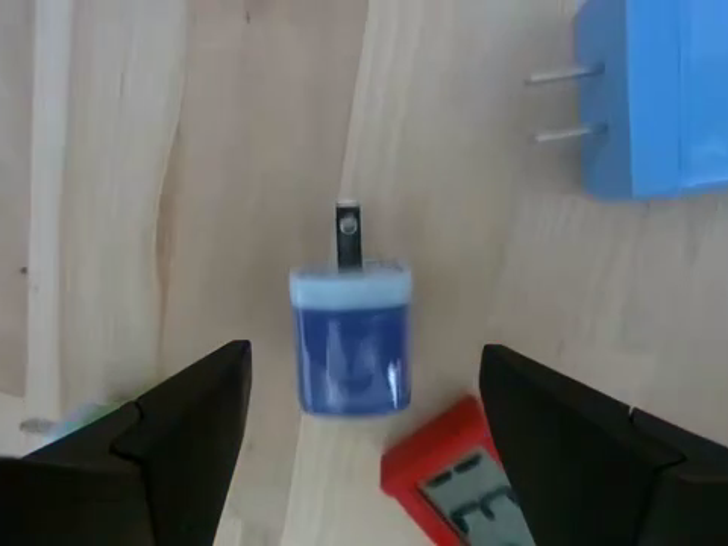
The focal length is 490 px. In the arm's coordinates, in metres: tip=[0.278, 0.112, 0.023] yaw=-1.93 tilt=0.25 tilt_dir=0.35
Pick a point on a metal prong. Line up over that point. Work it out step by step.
Metal prong: pixel (575, 73)
Going straight down, the gripper lands at: (364, 359)
Offset right in the image ≈ 0.048 m
Offset up in the image ≈ 0.066 m
Image right, in the arm's axes = (cos(yaw), sin(yaw)) = (cos(-1.93), sin(-1.93)) = (-0.352, -0.936)
Image up, in the arm's axes = (-sin(yaw), cos(yaw)) = (0.936, -0.352)
Move = offset right × image right + offset up × image up = 0.048 × (-0.352, -0.936) + 0.066 × (0.936, -0.352) = (0.045, -0.068) m
New position = tip + move = (0.278, 0.112) + (0.045, -0.068) = (0.323, 0.044) m
Length of the move = √(0.045² + (-0.068)²) = 0.082 m
Lined up already (within 0.02 m)? 0.082 ≥ 0.02, so no
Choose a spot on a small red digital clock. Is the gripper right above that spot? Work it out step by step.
Small red digital clock: pixel (443, 476)
Going straight down, the gripper lands at: (364, 359)
Offset right in the image ≈ 0.021 m
Offset up in the image ≈ -0.038 m
Image right, in the arm's axes = (cos(yaw), sin(yaw)) = (cos(-1.93), sin(-1.93)) = (-0.352, -0.936)
Image up, in the arm's axes = (-sin(yaw), cos(yaw)) = (0.936, -0.352)
Move = offset right × image right + offset up × image up = 0.021 × (-0.352, -0.936) + (-0.038) × (0.936, -0.352) = (-0.043, -0.006) m
New position = tip + move = (0.278, 0.112) + (-0.043, -0.006) = (0.235, 0.106) m
Length of the move = √((-0.043)² + (-0.006)²) = 0.043 m
Lined up (within 0.02 m)? 0.043 ≥ 0.02, so no
